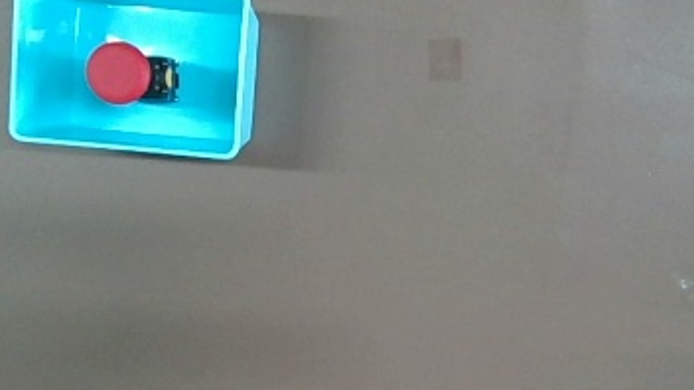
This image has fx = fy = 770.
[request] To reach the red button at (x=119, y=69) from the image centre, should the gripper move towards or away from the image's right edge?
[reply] away from
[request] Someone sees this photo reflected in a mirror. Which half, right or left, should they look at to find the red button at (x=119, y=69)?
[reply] right
